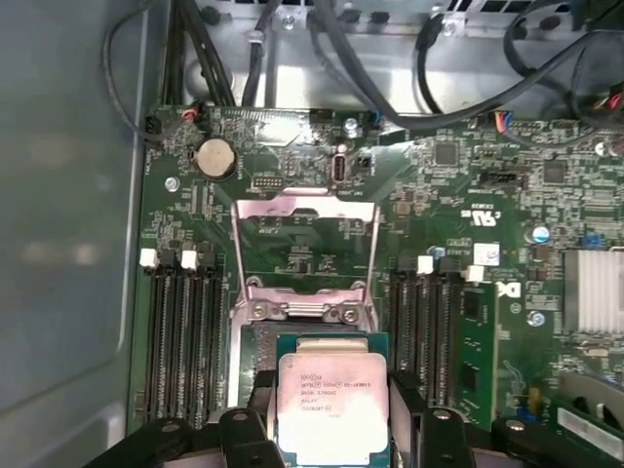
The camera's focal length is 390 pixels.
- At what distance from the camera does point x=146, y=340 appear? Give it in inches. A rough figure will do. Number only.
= 8
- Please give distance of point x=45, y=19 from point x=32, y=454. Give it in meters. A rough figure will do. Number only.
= 0.15
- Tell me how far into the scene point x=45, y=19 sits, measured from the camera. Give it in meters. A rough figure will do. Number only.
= 0.13
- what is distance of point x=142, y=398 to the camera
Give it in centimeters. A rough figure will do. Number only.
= 20
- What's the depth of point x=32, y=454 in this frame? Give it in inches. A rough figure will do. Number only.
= 5
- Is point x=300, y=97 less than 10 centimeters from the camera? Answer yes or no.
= No.
